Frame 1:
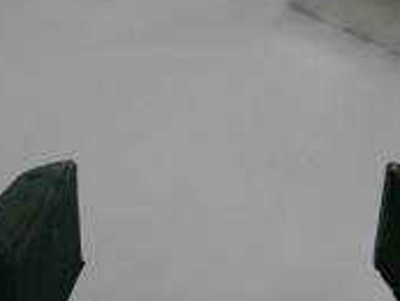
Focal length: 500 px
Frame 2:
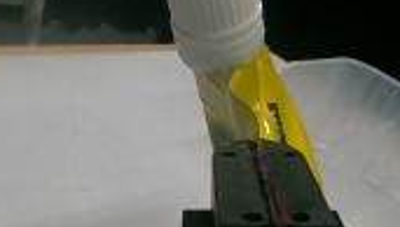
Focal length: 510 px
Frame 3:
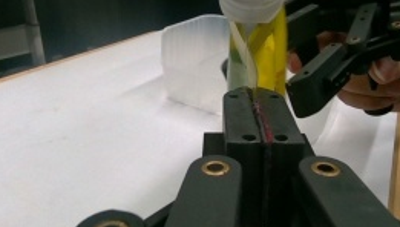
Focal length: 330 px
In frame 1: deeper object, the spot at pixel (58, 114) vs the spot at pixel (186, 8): The spot at pixel (186, 8)
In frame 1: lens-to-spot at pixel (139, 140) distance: 25.8 cm
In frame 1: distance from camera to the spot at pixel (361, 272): 20.1 cm
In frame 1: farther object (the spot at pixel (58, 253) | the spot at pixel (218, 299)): The spot at pixel (218, 299)
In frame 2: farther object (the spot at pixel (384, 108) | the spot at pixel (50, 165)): The spot at pixel (384, 108)
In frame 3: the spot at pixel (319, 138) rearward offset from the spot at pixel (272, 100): 27.7 cm
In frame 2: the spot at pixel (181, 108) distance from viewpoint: 47.6 cm
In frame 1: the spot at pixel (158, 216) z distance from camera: 21.9 cm
